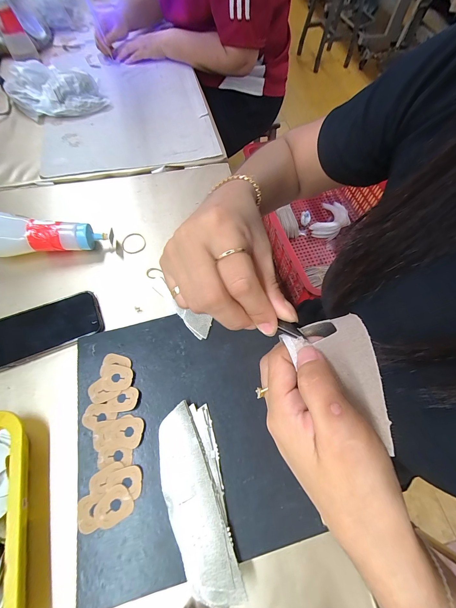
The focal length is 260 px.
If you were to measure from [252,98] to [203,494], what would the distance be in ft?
3.284

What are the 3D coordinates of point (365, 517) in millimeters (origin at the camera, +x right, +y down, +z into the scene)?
(65, 101, 121)

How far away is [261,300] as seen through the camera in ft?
0.514

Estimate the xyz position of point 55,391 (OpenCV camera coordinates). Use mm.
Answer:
(-240, 122, 368)

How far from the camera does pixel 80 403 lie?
0.344 metres

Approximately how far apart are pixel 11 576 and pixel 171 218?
1.687ft

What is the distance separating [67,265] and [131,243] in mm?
115

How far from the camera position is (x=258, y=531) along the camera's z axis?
291 millimetres

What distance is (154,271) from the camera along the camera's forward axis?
457 mm

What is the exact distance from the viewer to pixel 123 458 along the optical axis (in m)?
0.316

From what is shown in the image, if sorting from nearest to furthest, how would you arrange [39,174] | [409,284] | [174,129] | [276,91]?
[409,284]
[39,174]
[174,129]
[276,91]

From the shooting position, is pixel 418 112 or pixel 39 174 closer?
pixel 418 112

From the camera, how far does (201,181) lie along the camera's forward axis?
1.870ft

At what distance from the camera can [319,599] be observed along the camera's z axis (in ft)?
0.937

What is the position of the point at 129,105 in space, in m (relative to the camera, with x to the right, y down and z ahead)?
(-0.246, -0.497, 0.651)

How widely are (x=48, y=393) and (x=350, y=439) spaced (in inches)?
15.74

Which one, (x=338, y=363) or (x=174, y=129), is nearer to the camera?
(x=338, y=363)

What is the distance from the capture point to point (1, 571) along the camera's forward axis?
26.4cm

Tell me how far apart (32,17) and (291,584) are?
4.309 feet

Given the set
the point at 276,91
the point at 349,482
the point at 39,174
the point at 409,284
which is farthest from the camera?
the point at 276,91

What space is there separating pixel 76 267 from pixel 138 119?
0.431 meters

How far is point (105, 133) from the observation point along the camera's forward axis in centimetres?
60.4

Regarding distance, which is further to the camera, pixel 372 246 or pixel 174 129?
pixel 174 129
